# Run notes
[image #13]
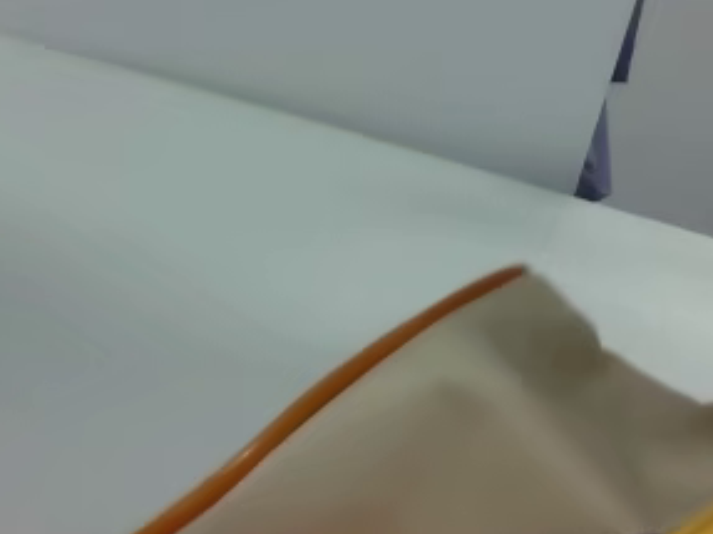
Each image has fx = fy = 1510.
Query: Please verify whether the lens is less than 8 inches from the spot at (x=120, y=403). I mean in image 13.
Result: no
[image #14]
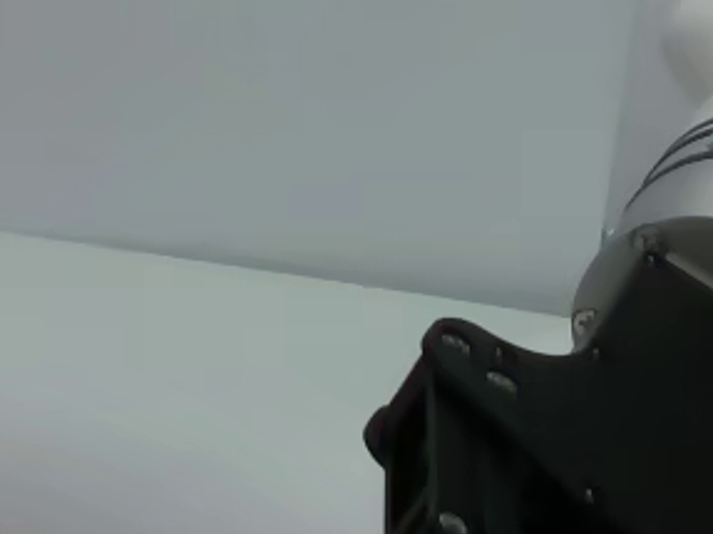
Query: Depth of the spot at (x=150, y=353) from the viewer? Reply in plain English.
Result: The distance from the camera to the spot at (x=150, y=353) is 28.6 inches.
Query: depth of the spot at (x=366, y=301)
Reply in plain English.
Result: From where the picture was taken, the spot at (x=366, y=301) is about 32.5 inches away.
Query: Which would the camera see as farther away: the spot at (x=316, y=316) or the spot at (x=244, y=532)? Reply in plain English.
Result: In terms of distance to the camera, between the spot at (x=316, y=316) and the spot at (x=244, y=532) the larger belongs to the spot at (x=316, y=316).
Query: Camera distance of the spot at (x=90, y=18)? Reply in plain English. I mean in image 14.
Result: The spot at (x=90, y=18) lies at roughly 32.7 inches from the camera.
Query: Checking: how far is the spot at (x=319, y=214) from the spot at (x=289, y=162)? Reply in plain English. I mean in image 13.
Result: In the real scene, the spot at (x=319, y=214) and the spot at (x=289, y=162) are separated by 2.7 inches, point to point.
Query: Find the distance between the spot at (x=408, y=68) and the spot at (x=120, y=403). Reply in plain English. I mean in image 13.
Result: The distance separating the spot at (x=408, y=68) and the spot at (x=120, y=403) is roughly 15.4 inches.
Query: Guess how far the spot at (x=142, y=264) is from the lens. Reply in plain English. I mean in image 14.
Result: The camera is separated from the spot at (x=142, y=264) by 33.2 inches.
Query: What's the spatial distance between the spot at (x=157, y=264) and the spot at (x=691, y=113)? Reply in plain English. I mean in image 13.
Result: The Euclidean distance from the spot at (x=157, y=264) to the spot at (x=691, y=113) measures 55.7 inches.
